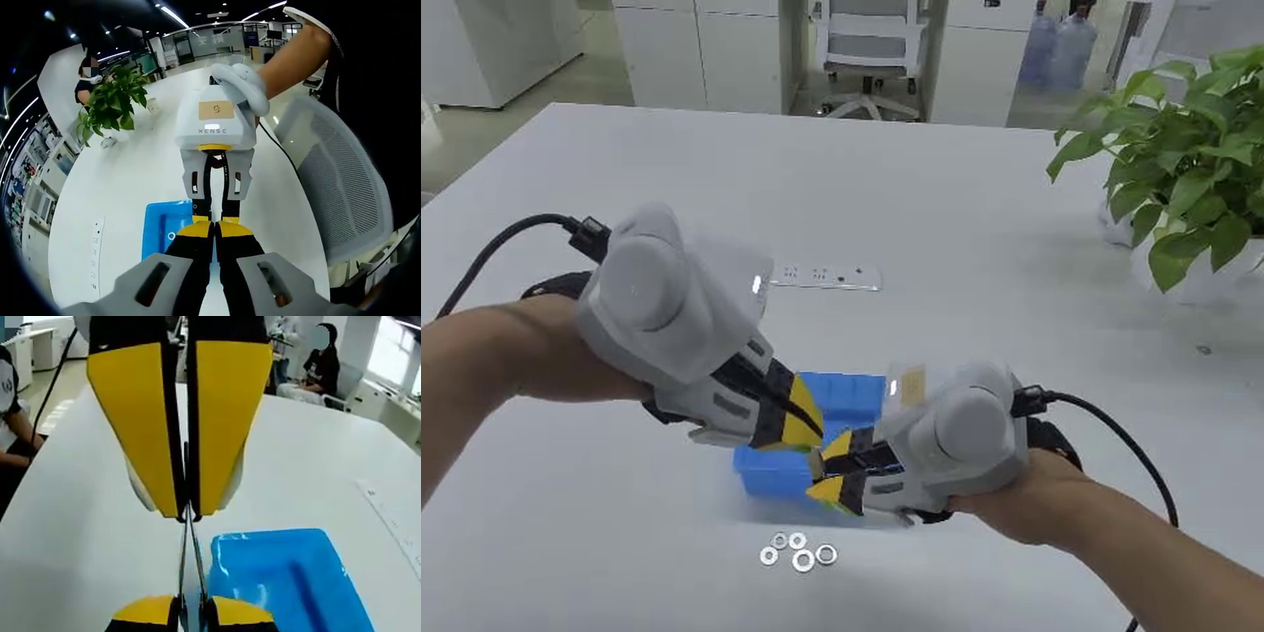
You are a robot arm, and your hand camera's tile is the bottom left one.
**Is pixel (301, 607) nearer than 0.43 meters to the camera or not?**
yes

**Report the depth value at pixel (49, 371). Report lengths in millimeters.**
roughly 3145 millimeters

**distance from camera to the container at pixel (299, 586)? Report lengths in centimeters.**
roughly 23.1 centimeters

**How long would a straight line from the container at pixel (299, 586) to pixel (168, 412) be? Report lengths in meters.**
roughly 0.240 meters

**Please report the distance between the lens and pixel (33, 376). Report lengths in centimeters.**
roughly 295.2 centimeters

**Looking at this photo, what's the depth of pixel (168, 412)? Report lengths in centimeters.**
roughly 6.2 centimeters

